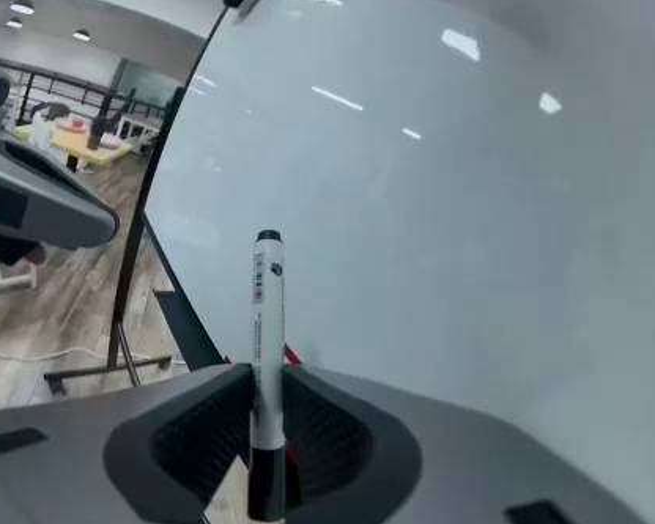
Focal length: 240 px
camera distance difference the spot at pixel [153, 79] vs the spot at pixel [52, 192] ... 2923 millimeters
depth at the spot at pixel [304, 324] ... 230 millimeters
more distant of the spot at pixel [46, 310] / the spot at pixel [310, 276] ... the spot at pixel [46, 310]
